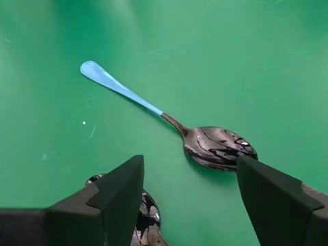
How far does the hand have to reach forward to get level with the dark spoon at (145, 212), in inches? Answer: 1.2 in forward.
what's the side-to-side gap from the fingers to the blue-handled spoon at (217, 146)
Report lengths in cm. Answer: Should be 2.8 cm right.
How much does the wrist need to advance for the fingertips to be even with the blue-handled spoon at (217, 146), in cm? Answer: Roughly 6.6 cm ahead of the tips.
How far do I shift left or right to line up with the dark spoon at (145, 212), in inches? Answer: My estimate is 1.1 in left.
